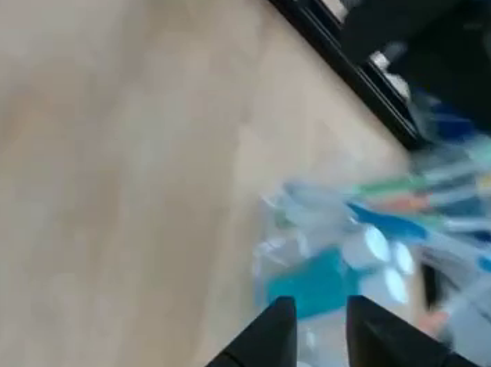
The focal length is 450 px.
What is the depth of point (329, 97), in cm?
52.6
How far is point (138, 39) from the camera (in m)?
0.321
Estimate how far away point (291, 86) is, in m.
0.467
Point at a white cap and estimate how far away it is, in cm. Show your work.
Position in the image: (365, 254)
Opposite edges: (341, 252), (387, 242)
Size in the image = √((387 - 341)² + (252 - 242)²) = 47 px
Physical size ≈ 3.0 cm
Depth = focal length × physical size / size in the image = 450 × 3.0 / 47 = 28.7 cm
